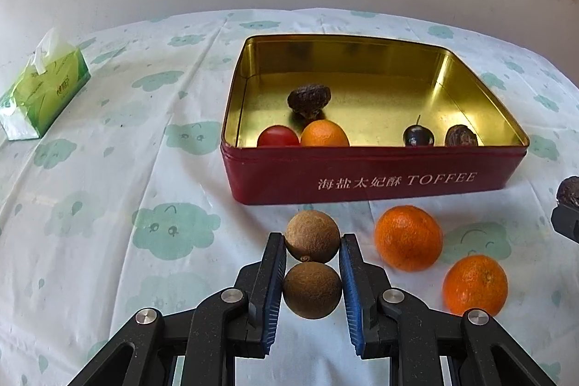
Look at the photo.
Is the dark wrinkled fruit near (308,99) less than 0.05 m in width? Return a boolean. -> True
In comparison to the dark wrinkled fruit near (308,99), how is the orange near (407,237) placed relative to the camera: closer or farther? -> closer
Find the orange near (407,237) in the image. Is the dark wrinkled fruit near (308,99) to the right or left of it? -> left
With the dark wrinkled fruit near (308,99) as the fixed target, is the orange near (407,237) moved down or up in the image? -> up
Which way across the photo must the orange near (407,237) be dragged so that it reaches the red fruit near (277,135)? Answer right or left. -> left
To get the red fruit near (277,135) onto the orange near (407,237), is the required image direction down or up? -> down
